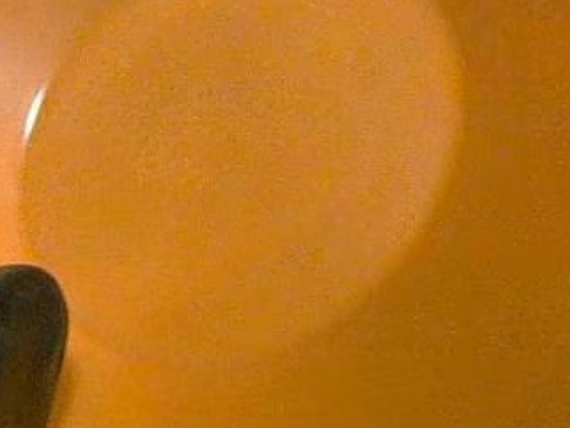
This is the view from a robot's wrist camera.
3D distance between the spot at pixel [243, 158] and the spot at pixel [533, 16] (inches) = 2
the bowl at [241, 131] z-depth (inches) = 5
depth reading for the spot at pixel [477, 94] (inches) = 5
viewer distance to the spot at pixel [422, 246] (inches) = 4
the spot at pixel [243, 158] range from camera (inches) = 5
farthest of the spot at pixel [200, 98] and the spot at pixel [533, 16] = spot at pixel [200, 98]
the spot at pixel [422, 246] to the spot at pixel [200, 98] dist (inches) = 2
